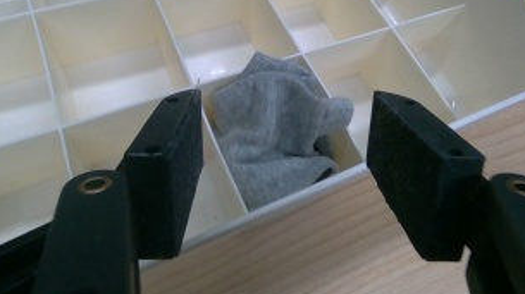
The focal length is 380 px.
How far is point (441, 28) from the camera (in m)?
0.239
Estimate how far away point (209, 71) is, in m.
0.228
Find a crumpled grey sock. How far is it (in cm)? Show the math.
Pixel: (274, 128)
Edge pixels: (221, 148), (328, 98)
Size in the image = sqrt((328 - 221)**2 + (148 - 98)**2) = 118 px
Real size ~ 5.2 cm
Distance from the camera = focal length * real size / size in the image = 380 * 5.2 / 118 = 16.7 cm
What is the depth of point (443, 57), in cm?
24.7
